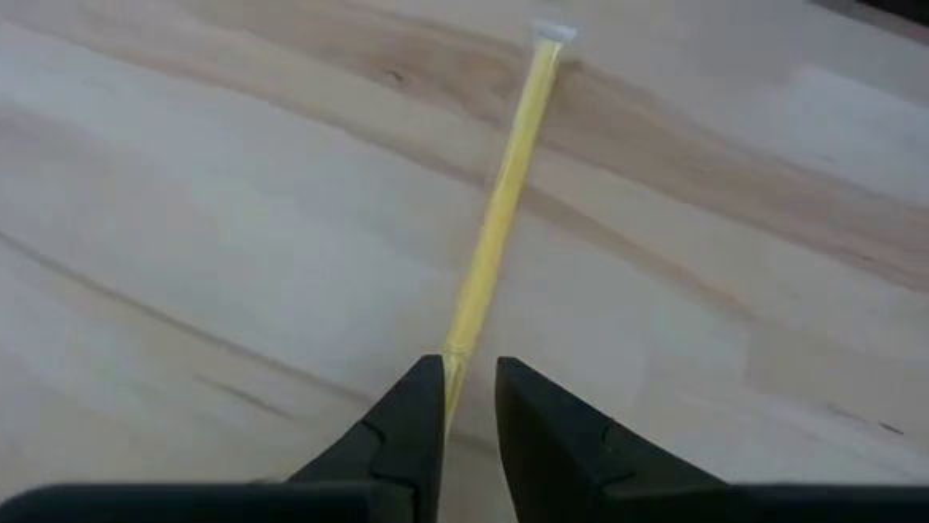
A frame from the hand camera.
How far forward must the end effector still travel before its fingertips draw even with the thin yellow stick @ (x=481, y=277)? About 27 millimetres.
